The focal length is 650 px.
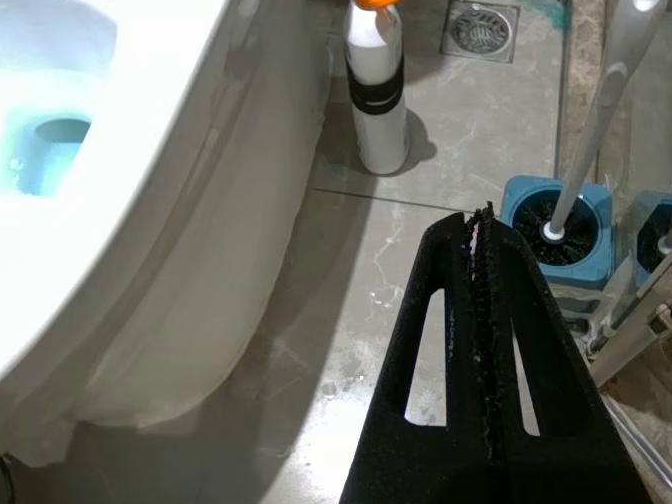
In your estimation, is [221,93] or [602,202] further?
[602,202]

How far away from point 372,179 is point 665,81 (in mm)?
387

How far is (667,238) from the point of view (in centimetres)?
38.4

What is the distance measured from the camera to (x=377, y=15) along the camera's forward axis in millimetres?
556

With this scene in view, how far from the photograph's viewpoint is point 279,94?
0.656m

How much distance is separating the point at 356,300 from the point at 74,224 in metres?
0.394

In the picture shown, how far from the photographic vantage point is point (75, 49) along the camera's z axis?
1.852ft

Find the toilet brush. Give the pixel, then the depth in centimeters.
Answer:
(614, 77), 36.7 centimeters

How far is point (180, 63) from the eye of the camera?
1.239ft

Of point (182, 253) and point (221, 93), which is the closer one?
point (221, 93)

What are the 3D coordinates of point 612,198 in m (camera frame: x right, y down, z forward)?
(0.235, -0.046, 0.525)

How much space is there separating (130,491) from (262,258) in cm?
26.3

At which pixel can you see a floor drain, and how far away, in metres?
(480, 29), 0.836 metres

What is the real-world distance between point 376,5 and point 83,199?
1.029 feet

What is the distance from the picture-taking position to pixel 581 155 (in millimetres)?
446

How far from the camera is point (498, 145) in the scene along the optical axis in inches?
30.21

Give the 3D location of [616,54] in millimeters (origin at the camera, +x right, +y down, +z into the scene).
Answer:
(162, -115, 358)

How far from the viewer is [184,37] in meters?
0.385

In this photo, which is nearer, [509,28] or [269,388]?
[269,388]
